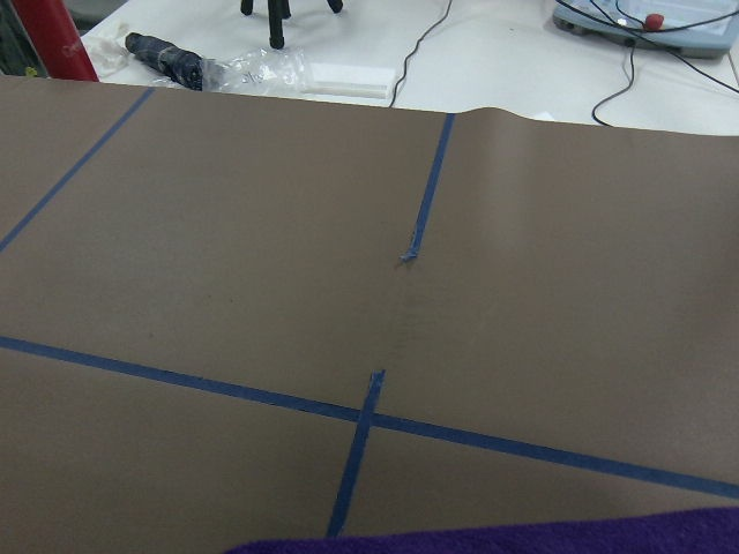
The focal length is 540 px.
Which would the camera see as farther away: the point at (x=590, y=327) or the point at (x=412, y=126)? The point at (x=412, y=126)
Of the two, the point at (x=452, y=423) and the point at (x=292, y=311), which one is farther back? The point at (x=292, y=311)
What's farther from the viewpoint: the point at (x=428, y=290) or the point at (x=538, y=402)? The point at (x=428, y=290)
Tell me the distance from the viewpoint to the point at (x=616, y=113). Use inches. 31.4 inches
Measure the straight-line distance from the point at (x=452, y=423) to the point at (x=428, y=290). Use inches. 4.9 inches
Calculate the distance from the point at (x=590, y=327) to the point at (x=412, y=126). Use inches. 12.6 inches
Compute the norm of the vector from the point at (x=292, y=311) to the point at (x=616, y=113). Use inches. 24.2 inches
